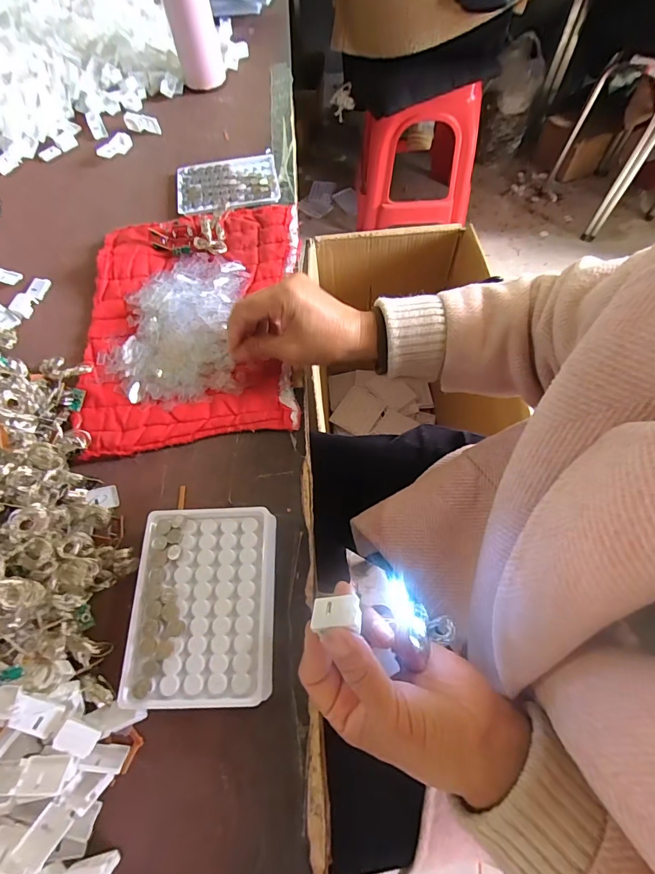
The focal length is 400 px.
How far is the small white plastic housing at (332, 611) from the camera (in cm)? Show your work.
Opposite edges: (311, 613), (361, 613)
Physical size ≈ 2.8 cm
Apparent size = 361 - 311 = 50 px
Distance = focal length · physical size / apparent size = 400 · 2.8 / 50 = 22.4 cm
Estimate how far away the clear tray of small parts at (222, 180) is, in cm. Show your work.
Opposite edges: (176, 194), (278, 176)
Physical size ≈ 13.5 cm
Apparent size = √((278 - 176)² + (194 - 176)²) = 104 px
Distance = focal length · physical size / apparent size = 400 · 13.5 / 104 = 51.9 cm
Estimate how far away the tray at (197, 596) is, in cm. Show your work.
Opposite edges: (197, 509), (197, 708)
Physical size ≈ 14.9 cm
Apparent size = 708 - 509 = 199 px
Distance = focal length · physical size / apparent size = 400 · 14.9 / 199 = 29.9 cm
